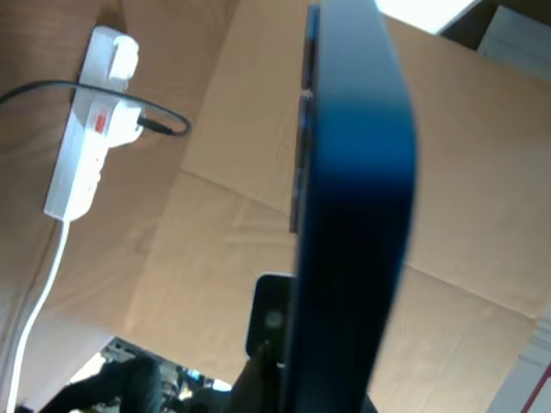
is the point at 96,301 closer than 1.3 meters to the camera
Yes
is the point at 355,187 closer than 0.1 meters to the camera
Yes
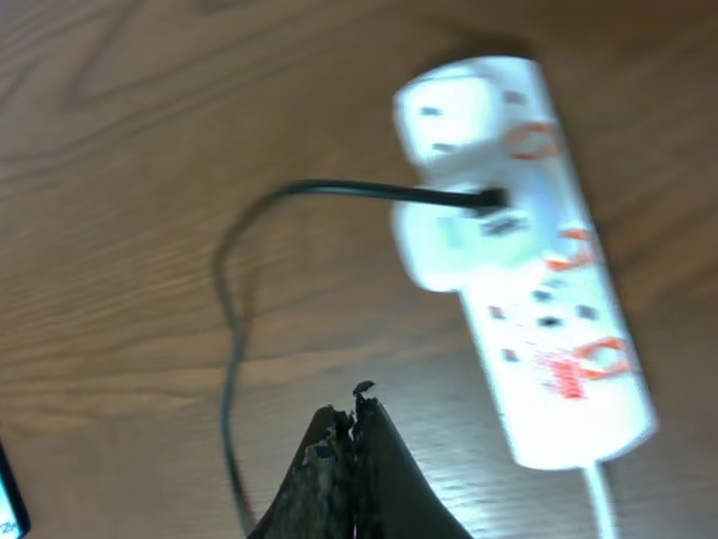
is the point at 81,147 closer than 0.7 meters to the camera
Yes
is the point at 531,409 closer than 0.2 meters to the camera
No
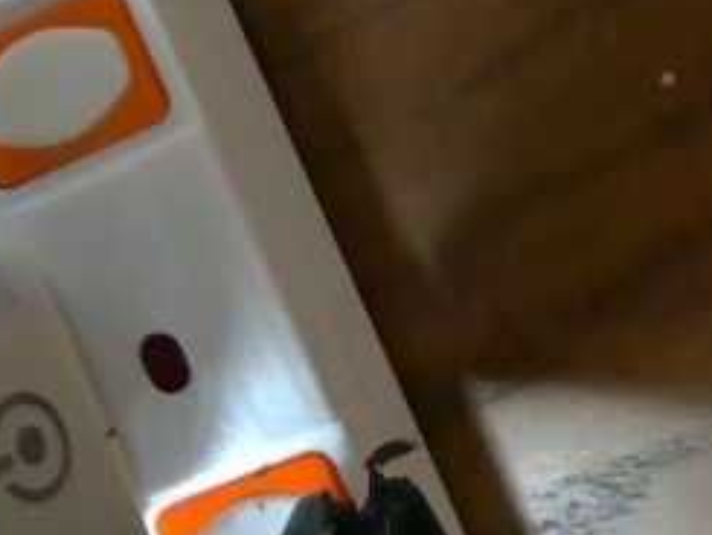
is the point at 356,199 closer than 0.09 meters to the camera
No
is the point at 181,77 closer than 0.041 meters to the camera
No
